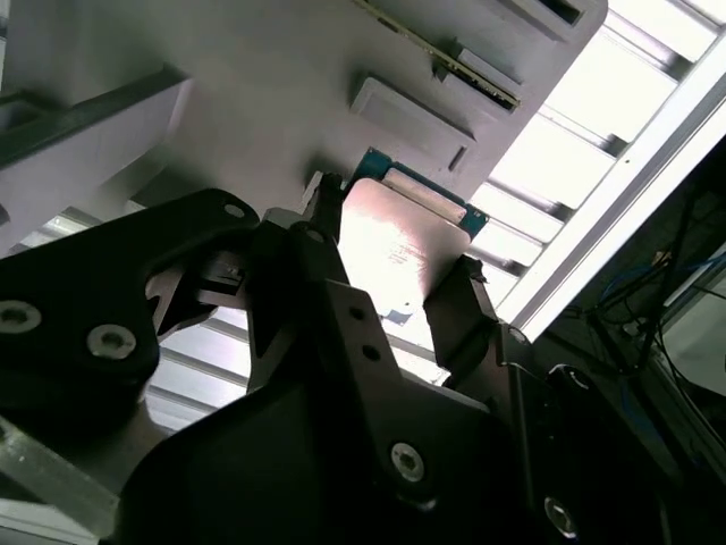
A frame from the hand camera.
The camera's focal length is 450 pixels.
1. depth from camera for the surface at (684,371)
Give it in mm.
1212 mm
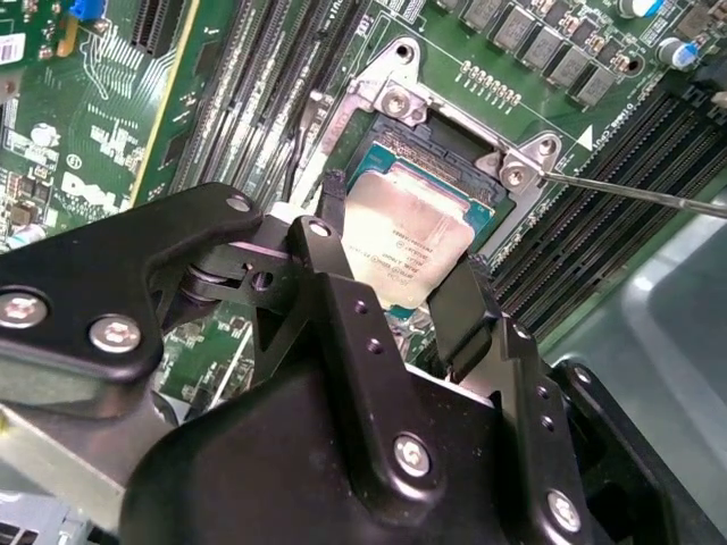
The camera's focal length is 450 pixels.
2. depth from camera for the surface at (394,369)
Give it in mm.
75 mm
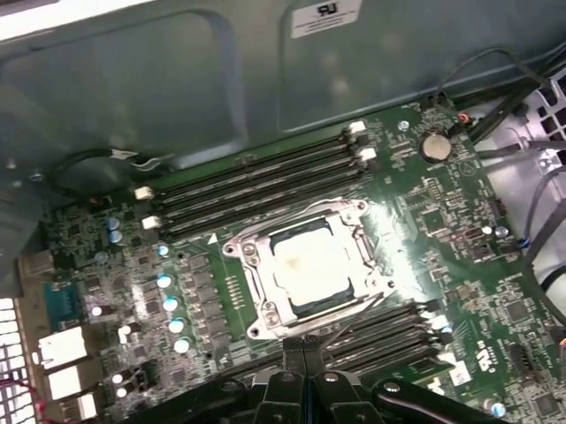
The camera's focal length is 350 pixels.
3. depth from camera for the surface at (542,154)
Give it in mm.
267 mm
